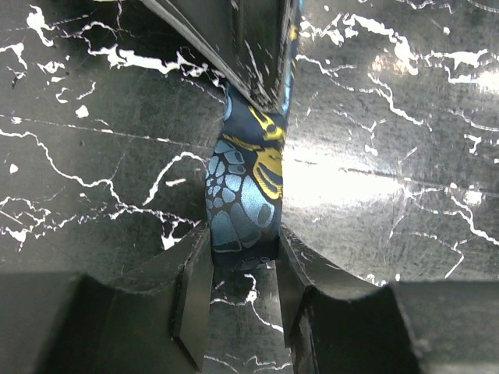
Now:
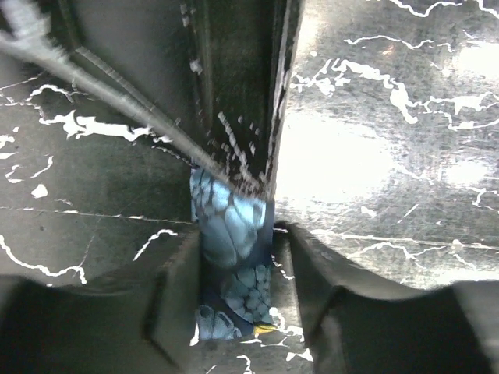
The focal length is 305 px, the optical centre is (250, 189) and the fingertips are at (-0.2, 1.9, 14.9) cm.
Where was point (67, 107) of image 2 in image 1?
[112, 42]
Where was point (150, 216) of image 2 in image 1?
[175, 139]
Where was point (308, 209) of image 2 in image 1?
[316, 145]
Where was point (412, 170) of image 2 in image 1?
[413, 116]
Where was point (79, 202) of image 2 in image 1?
[115, 123]
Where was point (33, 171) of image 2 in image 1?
[79, 94]
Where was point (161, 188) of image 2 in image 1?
[187, 115]
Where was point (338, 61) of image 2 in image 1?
[348, 15]
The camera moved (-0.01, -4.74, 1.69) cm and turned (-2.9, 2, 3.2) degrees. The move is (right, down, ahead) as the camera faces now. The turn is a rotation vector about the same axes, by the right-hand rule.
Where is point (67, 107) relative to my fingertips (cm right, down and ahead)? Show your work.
Same point in image 1: (112, 42)
Lens distortion: small
With the camera's turn undone = (112, 42) rotated by (2.9, -2, -3.2) degrees = (86, 28)
Parallax in y = 28 - 107 = -79 px
Pixels from centre = 28 - 189 = -161 px
Depth = (focal length * move down - pixels from centre * move ahead) / parallax = (305 * (-4.74) - (-161) * 1.69) / (-79) = (-1445.7 - (-272.09)) / (-79) = -1173.61 / (-79) = 14.9 cm
Right of the camera ≈ -9.1 cm
Down from the camera ≈ -4.1 cm
Offset = (right, down, depth) - fingertips = (-9.1, -4.1, 14.9) - (-0.2, 1.9, 14.9) = (-8.9, -6.0, 0.0) cm
Between the fingers? no
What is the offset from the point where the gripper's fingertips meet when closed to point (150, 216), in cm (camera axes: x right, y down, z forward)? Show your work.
Same point in image 1: (175, 139)
Lens distortion: small
With the camera's turn undone = (175, 139) rotated by (2.9, -2, -3.2) degrees = (160, 127)
Parallax in y = 127 - 216 = -89 px
Pixels from centre = 127 - 189 = -62 px
Depth = (focal length * move down - pixels from centre * move ahead) / parallax = (305 * (-4.74) - (-62) * 1.69) / (-89) = (-1445.7 - (-104.78)) / (-89) = -1340.92 / (-89) = 15.1 cm
Right of the camera = (x - centre x) * depth / focal length = (150 - 250) * 15.1 / 305 = -5.0 cm
Down from the camera = (y - centre y) * depth / focal length = (216 - 189) * 15.1 / 305 = 1.3 cm
Offset = (right, down, depth) - fingertips = (-5.0, 1.3, 15.1) - (-0.2, 1.9, 14.9) = (-4.8, -0.6, 0.2) cm
Between the fingers? maybe
